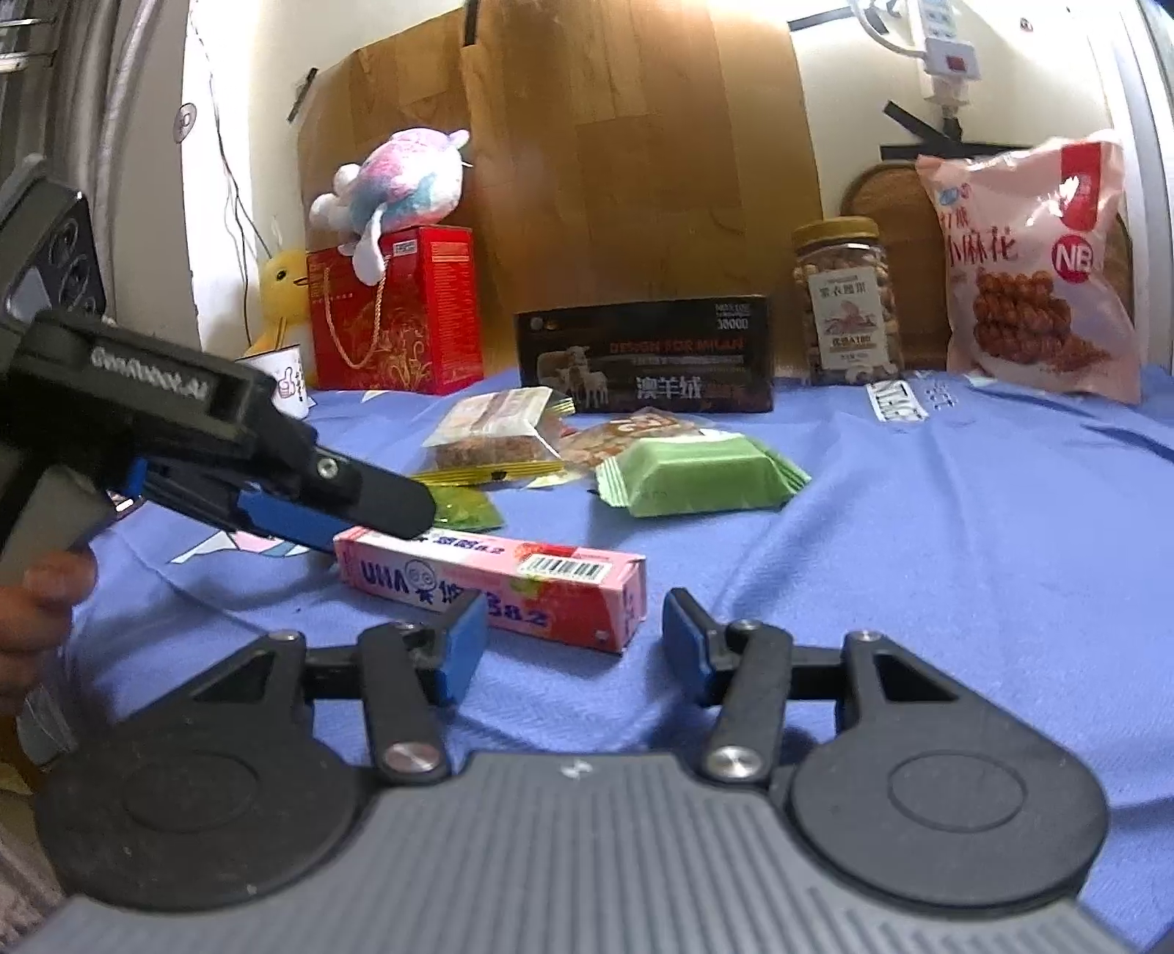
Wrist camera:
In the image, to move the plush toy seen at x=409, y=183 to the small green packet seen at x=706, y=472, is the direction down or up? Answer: Down.
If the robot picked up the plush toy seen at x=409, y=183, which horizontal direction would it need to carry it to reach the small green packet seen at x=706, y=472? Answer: Right.
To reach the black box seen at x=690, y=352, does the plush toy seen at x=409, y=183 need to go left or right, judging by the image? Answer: Right.
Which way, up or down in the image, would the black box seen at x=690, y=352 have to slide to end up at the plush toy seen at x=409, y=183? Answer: Up.
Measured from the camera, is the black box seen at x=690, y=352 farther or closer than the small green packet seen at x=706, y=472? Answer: Farther.
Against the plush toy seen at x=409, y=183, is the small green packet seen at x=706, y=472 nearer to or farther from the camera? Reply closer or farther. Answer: Closer.
